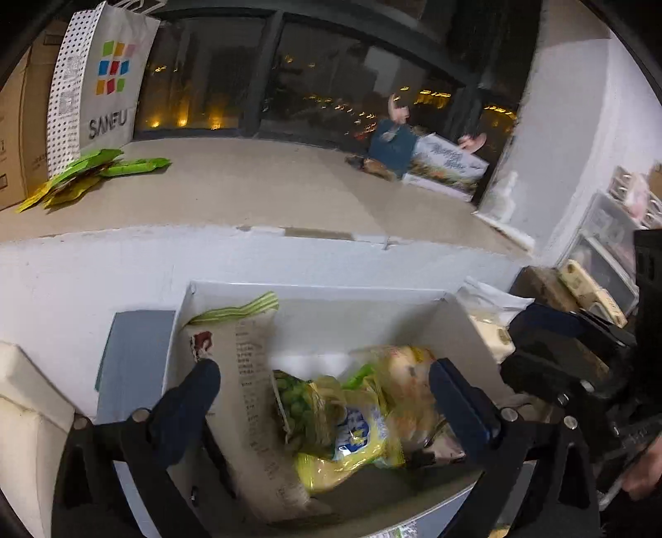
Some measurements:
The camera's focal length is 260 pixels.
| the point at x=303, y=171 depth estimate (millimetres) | 456 |
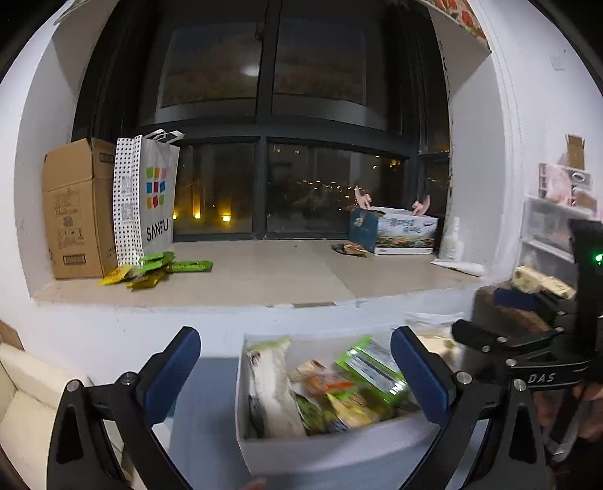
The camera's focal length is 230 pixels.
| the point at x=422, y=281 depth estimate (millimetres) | 575 |
